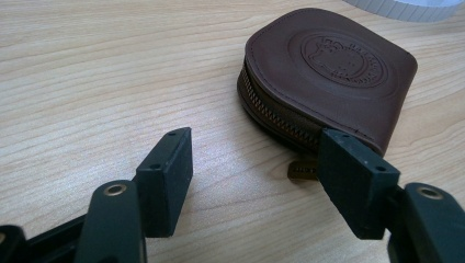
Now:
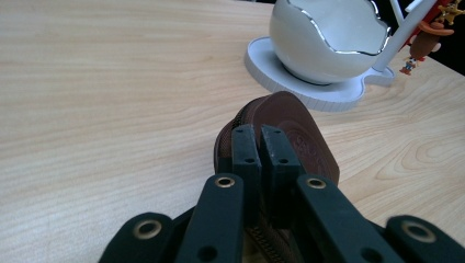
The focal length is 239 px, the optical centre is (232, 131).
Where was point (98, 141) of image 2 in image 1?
[158, 49]
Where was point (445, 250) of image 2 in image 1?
on the gripper
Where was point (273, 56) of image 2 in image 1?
out of view
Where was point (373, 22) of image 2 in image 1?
out of view
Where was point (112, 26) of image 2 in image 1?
out of view
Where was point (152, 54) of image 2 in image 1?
out of view
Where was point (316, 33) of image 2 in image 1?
out of view
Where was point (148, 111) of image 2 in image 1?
[207, 19]
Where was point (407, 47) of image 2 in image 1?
out of view
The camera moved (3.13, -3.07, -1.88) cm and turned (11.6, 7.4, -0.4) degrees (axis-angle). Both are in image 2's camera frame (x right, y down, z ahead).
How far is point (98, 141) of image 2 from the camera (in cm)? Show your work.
In image 1: (158, 49)
Lens distortion: small
With the camera's turn undone = (158, 49) rotated by (-11.6, -7.4, 0.4) degrees = (127, 97)
Parallax in y = 97 - 141 = -44 px
Pixels from centre = 97 - 131 = -34 px
Depth = (focal length · move down - pixels from centre · move ahead) / parallax = (239 · (-3.07) - (-34) · (-1.88)) / (-44) = (-733.73 - 63.92) / (-44) = -797.65 / (-44) = 18.1 cm
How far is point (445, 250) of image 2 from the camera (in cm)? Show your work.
In image 1: it moves with the camera, so can't triangulate
Estimated depth ≈ 5.0 cm
